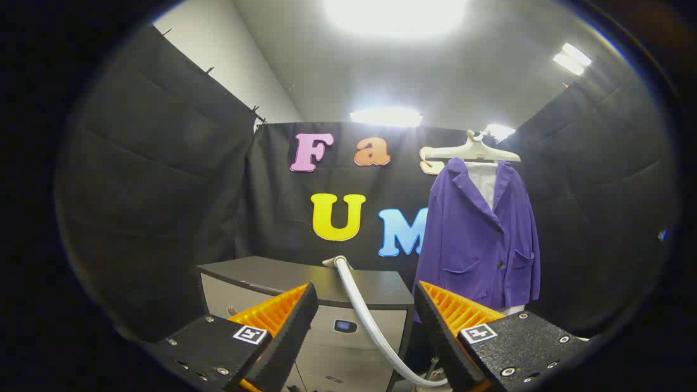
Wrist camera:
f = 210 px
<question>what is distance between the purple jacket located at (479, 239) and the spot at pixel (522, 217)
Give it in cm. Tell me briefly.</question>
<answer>18.2 cm</answer>
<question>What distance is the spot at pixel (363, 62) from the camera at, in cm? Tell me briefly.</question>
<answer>Roughly 183.3 cm from the viewpoint.</answer>
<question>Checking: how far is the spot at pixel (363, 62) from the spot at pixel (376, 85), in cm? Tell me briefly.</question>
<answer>Looks like 48.3 cm.</answer>
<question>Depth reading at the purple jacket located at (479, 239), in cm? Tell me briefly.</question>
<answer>Roughly 50.1 cm.</answer>
